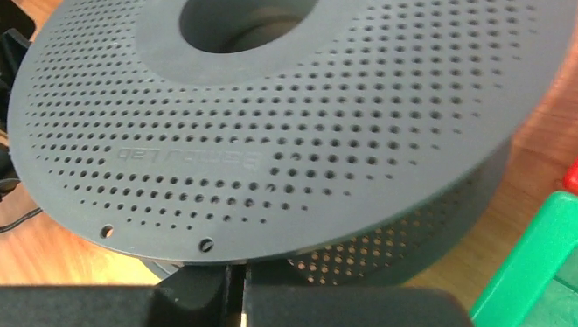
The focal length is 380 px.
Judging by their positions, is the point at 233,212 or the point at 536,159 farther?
the point at 536,159

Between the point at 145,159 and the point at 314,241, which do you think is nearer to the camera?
the point at 314,241

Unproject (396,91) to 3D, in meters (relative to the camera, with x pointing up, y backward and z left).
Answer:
(0.018, -0.097, -0.027)

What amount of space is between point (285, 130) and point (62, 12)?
14.1cm

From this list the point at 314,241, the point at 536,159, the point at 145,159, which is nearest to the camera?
the point at 314,241

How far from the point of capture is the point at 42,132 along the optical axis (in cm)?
12.4

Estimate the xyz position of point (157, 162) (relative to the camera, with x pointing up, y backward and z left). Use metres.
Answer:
(0.000, -0.103, 0.037)

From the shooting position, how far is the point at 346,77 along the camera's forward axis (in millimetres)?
106

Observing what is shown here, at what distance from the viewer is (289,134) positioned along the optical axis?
98mm

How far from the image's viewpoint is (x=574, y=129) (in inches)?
6.74

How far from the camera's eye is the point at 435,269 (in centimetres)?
17.8

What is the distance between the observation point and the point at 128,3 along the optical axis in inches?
6.21

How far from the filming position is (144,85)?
4.89 inches

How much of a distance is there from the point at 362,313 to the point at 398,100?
0.074 metres

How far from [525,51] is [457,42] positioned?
0.015 meters

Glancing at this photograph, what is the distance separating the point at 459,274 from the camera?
174 mm

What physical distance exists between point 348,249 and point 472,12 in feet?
0.266

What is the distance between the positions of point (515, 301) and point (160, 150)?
10.2 centimetres

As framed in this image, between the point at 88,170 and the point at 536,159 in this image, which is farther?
the point at 536,159

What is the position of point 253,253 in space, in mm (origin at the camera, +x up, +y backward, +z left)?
(-20, -82, 8)

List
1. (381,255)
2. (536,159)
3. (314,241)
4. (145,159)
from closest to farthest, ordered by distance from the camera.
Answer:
1. (314,241)
2. (145,159)
3. (381,255)
4. (536,159)

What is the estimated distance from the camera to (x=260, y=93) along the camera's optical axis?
108mm

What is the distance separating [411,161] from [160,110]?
75 mm
